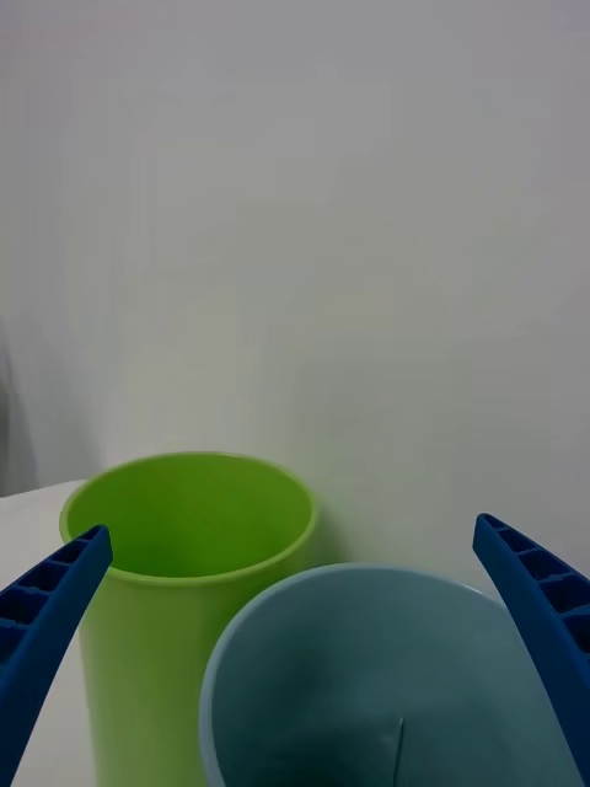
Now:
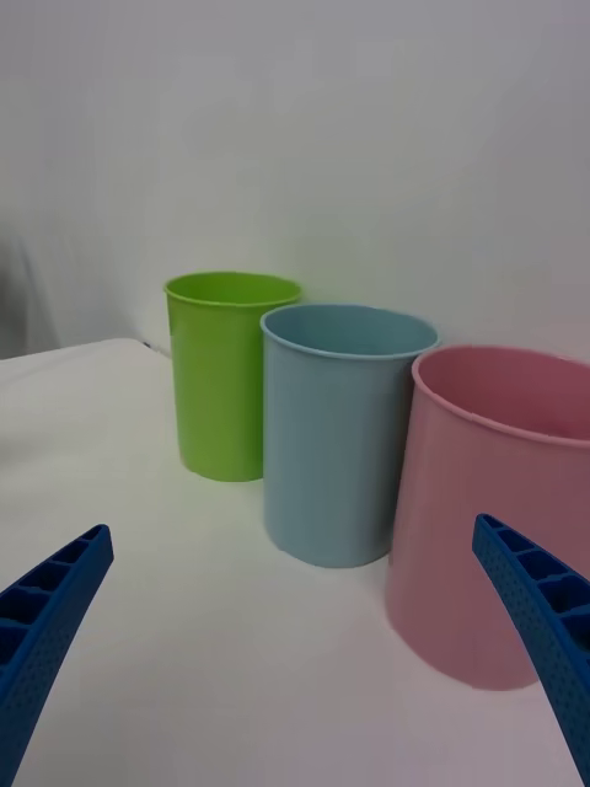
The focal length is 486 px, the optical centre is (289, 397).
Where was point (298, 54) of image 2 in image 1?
[313, 133]
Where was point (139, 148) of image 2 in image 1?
[110, 256]
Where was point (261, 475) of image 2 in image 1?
out of view
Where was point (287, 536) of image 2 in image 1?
out of view
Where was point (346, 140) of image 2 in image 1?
[394, 269]
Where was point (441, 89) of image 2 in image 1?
out of view
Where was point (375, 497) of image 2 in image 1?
out of view
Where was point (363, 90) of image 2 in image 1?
[428, 187]
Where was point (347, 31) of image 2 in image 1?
[398, 92]
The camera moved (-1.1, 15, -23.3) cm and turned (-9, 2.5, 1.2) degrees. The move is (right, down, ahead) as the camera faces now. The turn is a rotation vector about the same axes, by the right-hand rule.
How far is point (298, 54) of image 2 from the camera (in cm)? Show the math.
Match in image 1: (313, 133)
Lens distortion: too large to triangulate
Depth ≈ 53.1 cm
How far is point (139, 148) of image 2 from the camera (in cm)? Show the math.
Match in image 1: (110, 256)
Lens distortion: small
With the camera's turn undone = (110, 256) rotated by (9, -2.5, -1.2) degrees = (70, 169)
Parallax in x = 70 - 139 = -69 px
Pixels from centre = 70 - 289 = -219 px
Depth = (focal length * move right - pixels from centre * move ahead) / parallax = (486 * (-1.1) - (-219) * (-23.3)) / (-69) = (-534.6 - 5102.7) / (-69) = -5637.3 / (-69) = 81.7 cm
